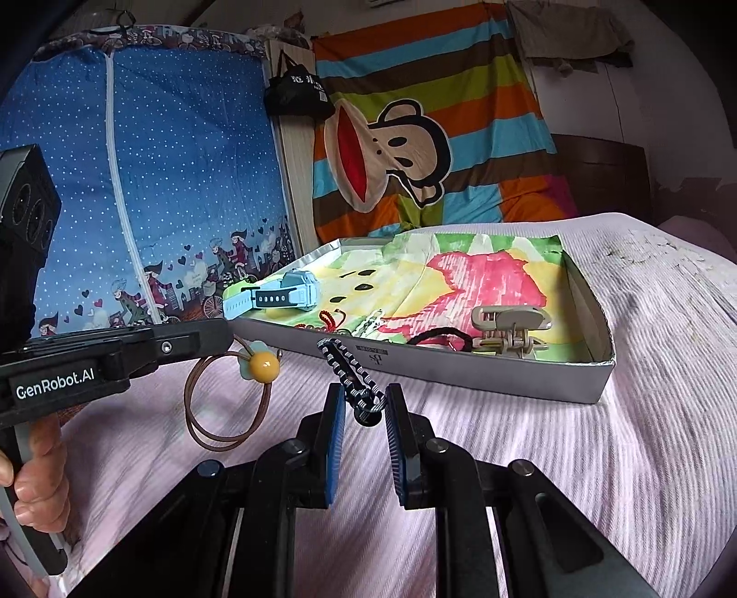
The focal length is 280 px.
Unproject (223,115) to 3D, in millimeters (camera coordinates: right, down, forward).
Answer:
(-535, -781, 765)

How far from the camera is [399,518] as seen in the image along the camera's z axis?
0.359 ft

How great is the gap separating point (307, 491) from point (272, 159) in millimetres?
1302

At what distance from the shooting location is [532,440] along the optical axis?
127mm

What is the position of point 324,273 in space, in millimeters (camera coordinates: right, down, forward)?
(-57, -68, 402)

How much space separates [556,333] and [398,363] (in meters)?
0.142

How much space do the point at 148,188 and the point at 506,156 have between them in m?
1.474

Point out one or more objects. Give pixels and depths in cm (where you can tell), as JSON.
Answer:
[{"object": "black-and-white braided band", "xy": [350, 377]}, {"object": "yellow bead", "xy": [264, 366], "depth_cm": 15.1}, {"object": "tray", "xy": [461, 375], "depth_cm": 16.9}]

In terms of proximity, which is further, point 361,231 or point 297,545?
point 361,231

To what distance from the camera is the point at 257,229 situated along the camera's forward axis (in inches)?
39.74

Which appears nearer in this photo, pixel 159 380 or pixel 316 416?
pixel 316 416

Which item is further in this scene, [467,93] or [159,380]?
[467,93]

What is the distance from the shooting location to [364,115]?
1252mm

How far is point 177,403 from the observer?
0.189 meters

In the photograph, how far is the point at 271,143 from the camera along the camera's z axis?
104.6 centimetres

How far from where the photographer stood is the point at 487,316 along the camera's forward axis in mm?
201

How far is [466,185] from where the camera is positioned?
116.0cm

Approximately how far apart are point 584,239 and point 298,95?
1247 millimetres
